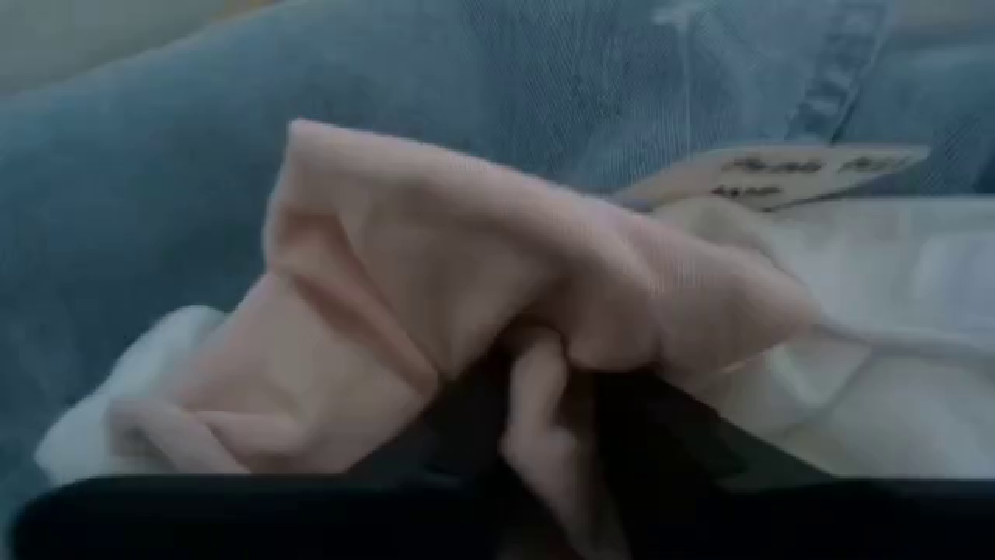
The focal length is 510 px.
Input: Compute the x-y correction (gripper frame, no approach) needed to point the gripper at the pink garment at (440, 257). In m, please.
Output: left: 0.022, up: 0.028
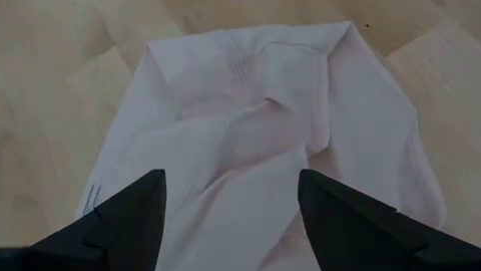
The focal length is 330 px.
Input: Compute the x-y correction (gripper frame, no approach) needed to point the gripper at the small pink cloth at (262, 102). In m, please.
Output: right: 0.024, up: 0.003
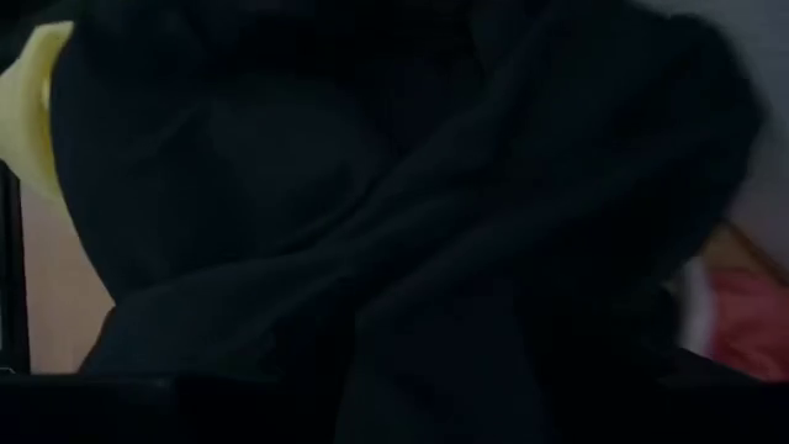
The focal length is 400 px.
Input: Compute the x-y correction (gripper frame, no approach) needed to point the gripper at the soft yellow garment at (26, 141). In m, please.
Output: left: 0.203, up: 0.024
